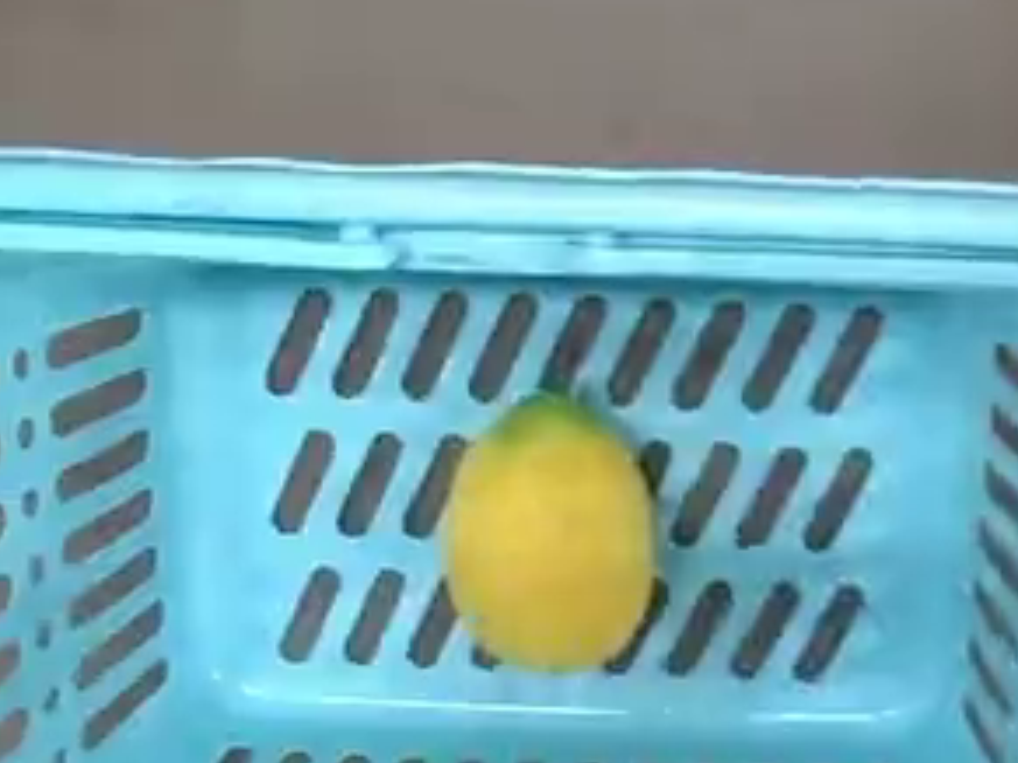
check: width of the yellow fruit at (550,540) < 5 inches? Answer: yes
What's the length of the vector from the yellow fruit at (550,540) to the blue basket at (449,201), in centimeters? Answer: 16.4 centimeters
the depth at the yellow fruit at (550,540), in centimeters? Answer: 39.1 centimeters
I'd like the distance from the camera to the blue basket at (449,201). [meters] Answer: 0.245 meters
